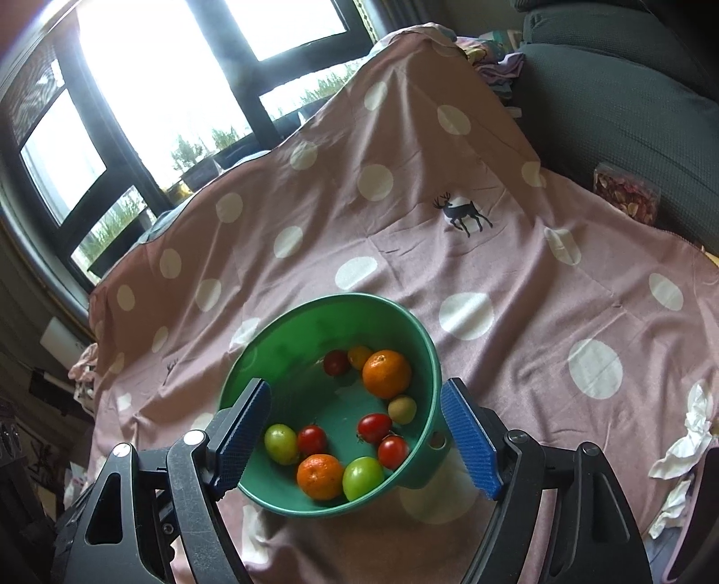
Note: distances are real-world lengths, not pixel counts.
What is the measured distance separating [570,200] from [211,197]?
2.349ft

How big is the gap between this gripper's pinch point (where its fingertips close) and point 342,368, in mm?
164

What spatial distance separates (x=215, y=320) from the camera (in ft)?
1.480

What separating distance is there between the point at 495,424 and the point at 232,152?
4.474 ft

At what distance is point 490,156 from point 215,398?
23.10 inches

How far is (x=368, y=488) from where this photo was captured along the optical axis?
179 mm

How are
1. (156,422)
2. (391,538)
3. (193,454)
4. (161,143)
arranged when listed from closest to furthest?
(193,454) < (391,538) < (156,422) < (161,143)

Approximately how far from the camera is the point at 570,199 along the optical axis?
34.0 centimetres

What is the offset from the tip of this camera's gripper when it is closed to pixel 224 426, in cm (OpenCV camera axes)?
(-4.8, 0.5, -4.7)

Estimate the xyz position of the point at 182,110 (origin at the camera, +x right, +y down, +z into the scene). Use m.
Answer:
(-0.789, -0.887, 0.809)

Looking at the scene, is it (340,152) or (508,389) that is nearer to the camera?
(508,389)

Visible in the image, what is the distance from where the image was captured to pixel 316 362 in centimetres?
31.2

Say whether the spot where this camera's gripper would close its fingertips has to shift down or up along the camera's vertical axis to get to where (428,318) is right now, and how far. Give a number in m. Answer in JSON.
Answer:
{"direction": "up", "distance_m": 0.025}

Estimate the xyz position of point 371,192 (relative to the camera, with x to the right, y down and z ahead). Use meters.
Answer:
(0.023, -0.210, 0.469)

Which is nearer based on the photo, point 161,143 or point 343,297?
point 343,297

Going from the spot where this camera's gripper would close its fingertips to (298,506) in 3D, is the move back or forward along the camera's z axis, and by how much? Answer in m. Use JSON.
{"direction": "forward", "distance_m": 0.051}

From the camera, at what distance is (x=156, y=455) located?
2.53 inches

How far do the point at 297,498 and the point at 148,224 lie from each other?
1.384 m

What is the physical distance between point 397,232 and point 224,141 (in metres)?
1.085

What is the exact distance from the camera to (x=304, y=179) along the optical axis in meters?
0.511

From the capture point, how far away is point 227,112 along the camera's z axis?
903 mm

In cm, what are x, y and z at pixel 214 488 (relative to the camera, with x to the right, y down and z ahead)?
(-4.2, 5.3, 6.1)

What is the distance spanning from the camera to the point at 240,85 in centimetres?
78.0

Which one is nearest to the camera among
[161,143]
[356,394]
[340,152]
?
[356,394]

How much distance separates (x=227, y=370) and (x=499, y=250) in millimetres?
413

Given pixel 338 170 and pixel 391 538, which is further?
pixel 338 170

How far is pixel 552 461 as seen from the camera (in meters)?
0.062
